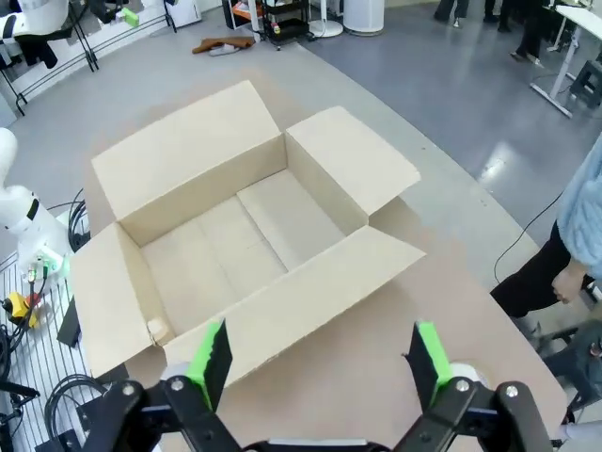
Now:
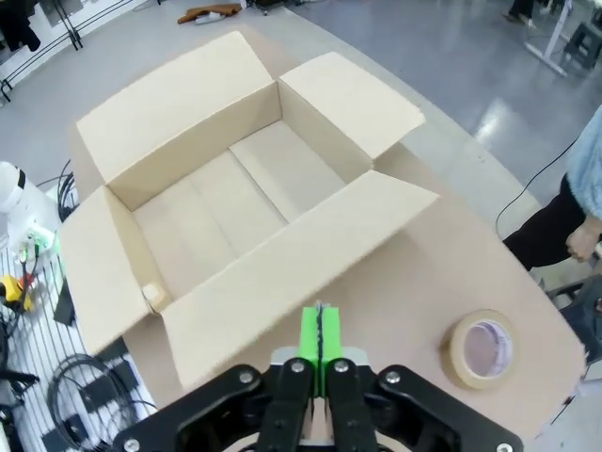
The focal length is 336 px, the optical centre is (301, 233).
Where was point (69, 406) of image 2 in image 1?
[65, 422]
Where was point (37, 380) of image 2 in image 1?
[36, 395]
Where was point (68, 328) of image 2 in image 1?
[70, 349]
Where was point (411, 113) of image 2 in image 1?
[408, 172]
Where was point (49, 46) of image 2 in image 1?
[66, 65]
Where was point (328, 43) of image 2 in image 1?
[339, 83]
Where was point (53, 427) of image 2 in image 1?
[47, 439]
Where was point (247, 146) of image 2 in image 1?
[253, 193]
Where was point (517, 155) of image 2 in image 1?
[519, 199]
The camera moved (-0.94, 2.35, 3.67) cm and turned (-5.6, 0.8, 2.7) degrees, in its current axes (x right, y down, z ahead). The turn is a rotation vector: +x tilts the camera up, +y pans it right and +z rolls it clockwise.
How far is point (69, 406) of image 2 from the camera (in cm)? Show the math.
Match in image 1: (65, 422)
Lens distortion: too large to triangulate
Depth by eye ≈ 54.9 cm
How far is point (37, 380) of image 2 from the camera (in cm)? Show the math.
Match in image 1: (36, 395)
Lens distortion: too large to triangulate
Depth by eye ≈ 49.9 cm
